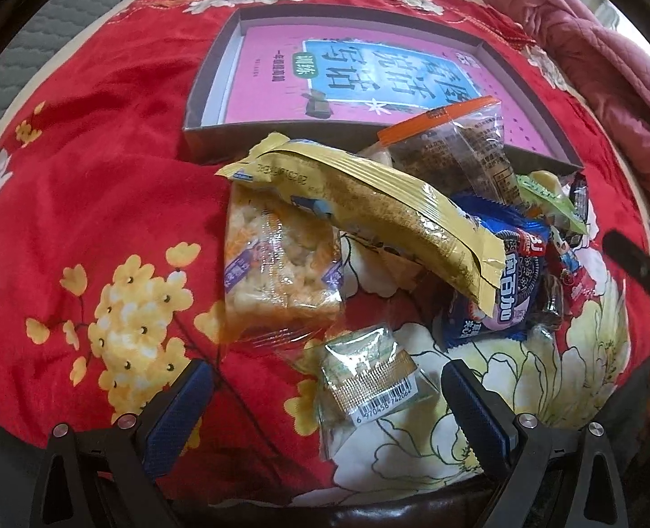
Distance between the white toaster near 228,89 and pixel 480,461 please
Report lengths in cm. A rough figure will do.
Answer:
There isn't a white toaster in this view.
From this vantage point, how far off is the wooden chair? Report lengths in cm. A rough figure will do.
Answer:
This image doesn't seem to have a wooden chair in it.
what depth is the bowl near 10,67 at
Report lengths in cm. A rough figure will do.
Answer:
No bowl in view, so I can't say.
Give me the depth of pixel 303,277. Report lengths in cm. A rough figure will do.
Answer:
10 cm or so.
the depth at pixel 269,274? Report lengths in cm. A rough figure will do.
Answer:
I'd estimate 10 cm.
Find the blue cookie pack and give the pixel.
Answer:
511,294
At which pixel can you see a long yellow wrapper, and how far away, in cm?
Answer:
380,204, 9 cm
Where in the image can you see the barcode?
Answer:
385,401
